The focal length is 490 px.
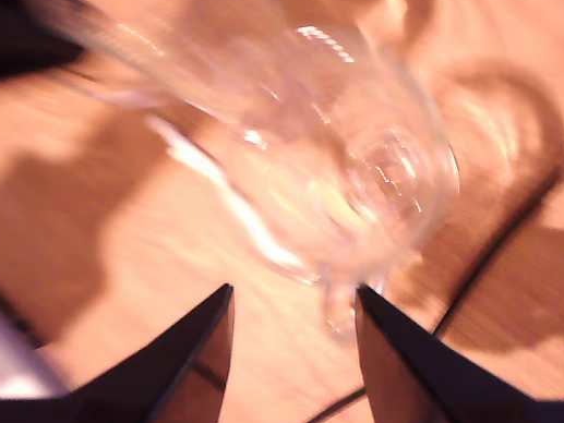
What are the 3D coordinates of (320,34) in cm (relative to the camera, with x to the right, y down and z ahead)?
(1.9, -8.6, 23.8)

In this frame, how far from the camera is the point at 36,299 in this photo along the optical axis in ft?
1.031

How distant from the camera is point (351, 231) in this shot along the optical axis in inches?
9.32

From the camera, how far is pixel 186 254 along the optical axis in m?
0.273

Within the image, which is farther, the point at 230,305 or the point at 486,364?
the point at 486,364

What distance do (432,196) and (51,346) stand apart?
0.244 meters

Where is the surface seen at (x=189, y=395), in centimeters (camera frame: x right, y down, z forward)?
(-1.7, 3.4, 9.3)

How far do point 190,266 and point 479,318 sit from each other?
14.7 centimetres

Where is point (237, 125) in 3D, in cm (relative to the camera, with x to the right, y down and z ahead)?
(-2.3, -4.5, 25.7)

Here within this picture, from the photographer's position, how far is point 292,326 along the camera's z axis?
0.824ft

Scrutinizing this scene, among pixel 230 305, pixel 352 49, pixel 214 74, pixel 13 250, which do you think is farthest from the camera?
pixel 13 250

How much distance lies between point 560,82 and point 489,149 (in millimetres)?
38

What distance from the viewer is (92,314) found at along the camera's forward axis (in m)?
0.298

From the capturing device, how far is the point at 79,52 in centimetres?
15.4

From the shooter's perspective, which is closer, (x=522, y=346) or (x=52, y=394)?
(x=522, y=346)

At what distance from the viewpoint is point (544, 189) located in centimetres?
20.6

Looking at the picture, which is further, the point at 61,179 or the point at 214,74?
the point at 61,179

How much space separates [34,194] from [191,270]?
0.120 metres

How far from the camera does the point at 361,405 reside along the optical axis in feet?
0.785

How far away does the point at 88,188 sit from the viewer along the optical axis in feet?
0.969

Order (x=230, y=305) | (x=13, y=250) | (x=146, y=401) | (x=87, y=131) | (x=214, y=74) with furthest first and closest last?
1. (x=13, y=250)
2. (x=87, y=131)
3. (x=214, y=74)
4. (x=230, y=305)
5. (x=146, y=401)

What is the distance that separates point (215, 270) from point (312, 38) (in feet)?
0.425

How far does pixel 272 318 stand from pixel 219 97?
0.389 feet
